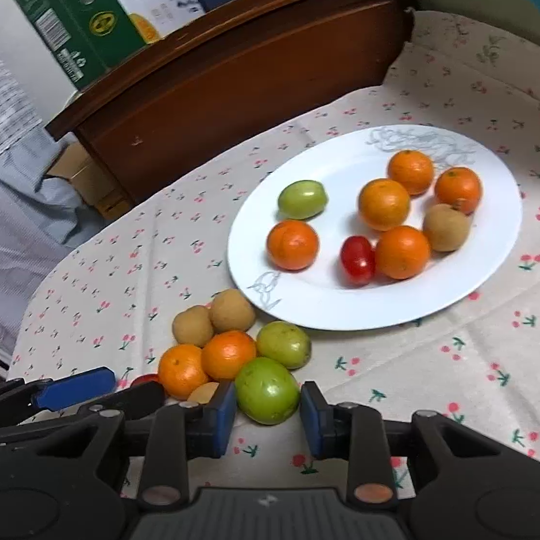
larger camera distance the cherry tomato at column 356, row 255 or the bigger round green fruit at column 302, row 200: the bigger round green fruit
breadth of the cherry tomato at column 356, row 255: 0.02 m
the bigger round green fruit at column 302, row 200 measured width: 0.04 m
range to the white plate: 0.20 m
